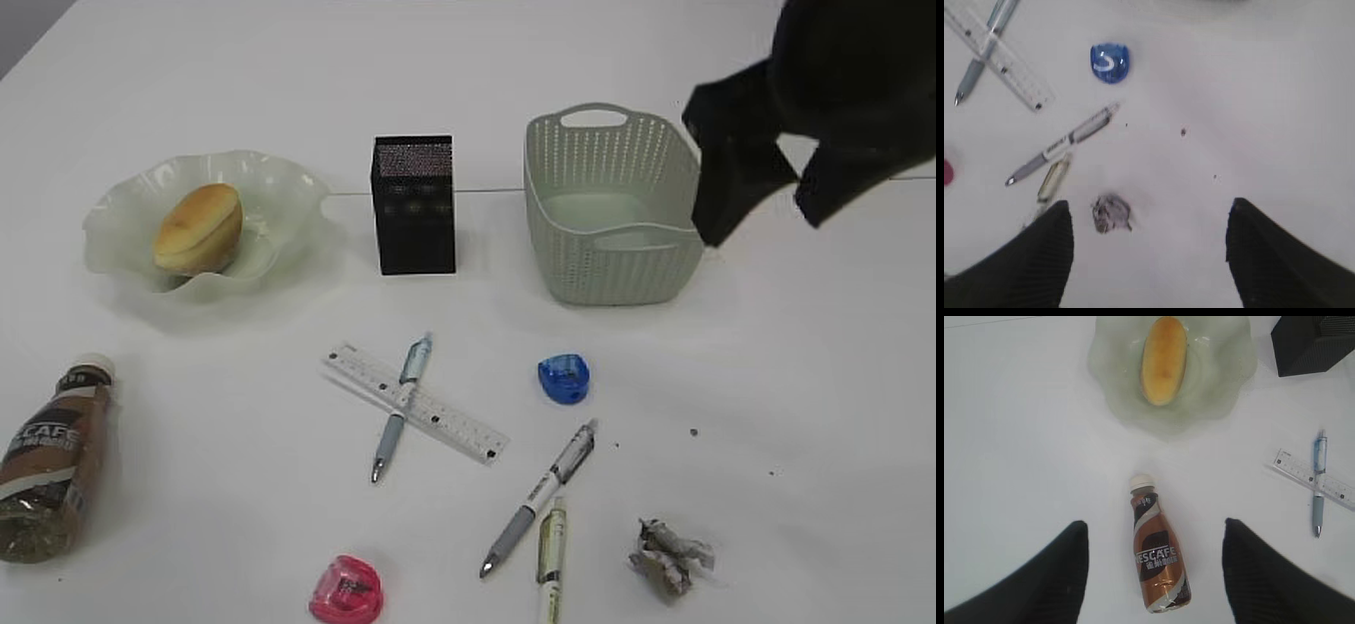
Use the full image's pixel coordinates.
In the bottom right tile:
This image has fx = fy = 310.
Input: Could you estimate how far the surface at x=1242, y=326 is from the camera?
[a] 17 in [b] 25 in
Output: a
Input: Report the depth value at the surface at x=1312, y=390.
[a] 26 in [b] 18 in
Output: b
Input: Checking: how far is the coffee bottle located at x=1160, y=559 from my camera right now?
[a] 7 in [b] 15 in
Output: b
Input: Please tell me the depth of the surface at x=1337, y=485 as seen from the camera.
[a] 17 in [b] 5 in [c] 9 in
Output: a
